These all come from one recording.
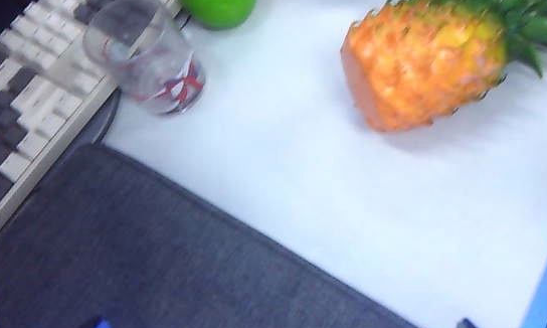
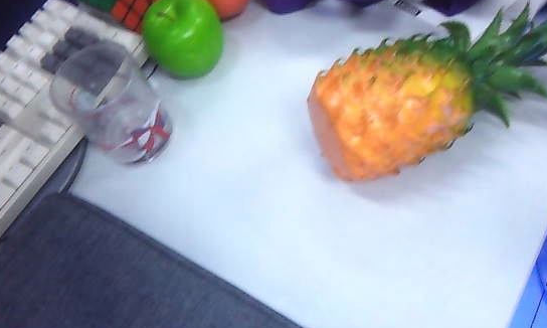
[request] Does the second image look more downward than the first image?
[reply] No
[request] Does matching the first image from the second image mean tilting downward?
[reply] Yes
